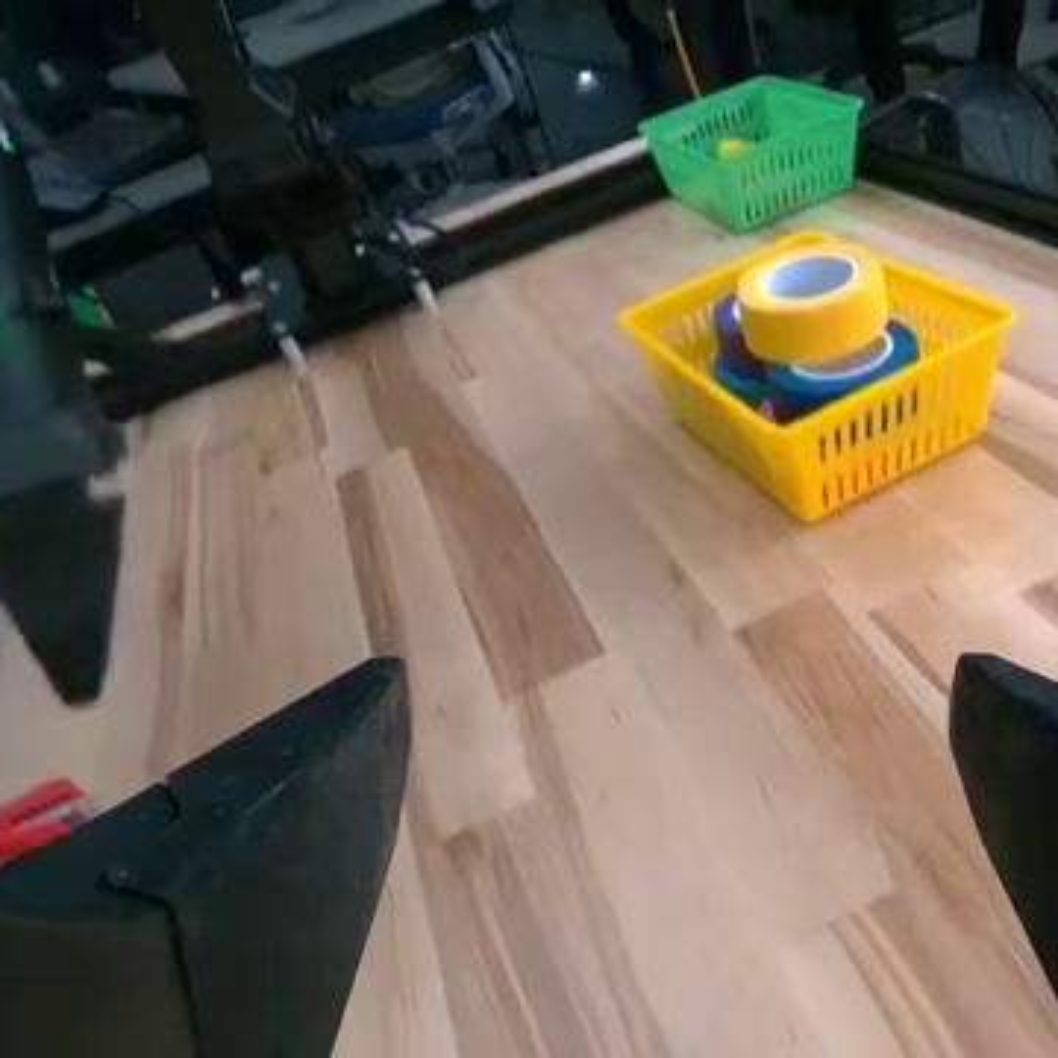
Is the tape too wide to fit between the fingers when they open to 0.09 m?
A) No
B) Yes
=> A)
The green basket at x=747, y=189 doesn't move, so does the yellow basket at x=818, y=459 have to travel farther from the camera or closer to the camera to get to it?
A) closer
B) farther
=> B)
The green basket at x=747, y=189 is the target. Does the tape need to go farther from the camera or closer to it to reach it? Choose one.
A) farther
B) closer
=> A)
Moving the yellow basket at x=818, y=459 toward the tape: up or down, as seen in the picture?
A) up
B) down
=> A)
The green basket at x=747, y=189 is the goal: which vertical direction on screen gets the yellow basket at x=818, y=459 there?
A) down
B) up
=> B)
